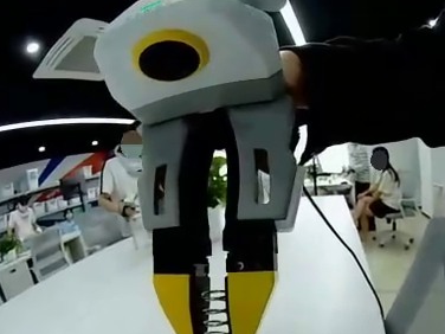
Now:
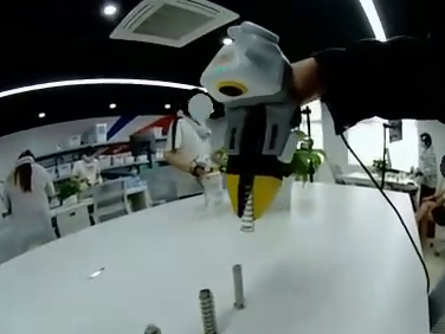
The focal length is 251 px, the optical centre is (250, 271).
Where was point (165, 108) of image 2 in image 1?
[92, 145]
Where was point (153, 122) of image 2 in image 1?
[82, 161]
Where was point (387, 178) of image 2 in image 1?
[319, 182]
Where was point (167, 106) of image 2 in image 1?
[94, 142]
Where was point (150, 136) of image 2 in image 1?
[80, 177]
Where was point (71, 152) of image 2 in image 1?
[6, 202]
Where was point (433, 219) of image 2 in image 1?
[372, 213]
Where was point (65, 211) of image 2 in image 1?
[6, 268]
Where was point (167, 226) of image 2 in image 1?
[98, 281]
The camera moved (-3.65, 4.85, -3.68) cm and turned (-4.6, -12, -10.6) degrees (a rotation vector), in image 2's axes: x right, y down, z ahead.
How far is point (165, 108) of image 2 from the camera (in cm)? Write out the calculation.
Match in image 1: (92, 145)
Lens distortion: too large to triangulate
Depth ≈ 474.6 cm
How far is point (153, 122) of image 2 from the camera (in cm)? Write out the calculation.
Match in image 1: (82, 161)
Lens distortion: too large to triangulate
Depth ≈ 474.4 cm
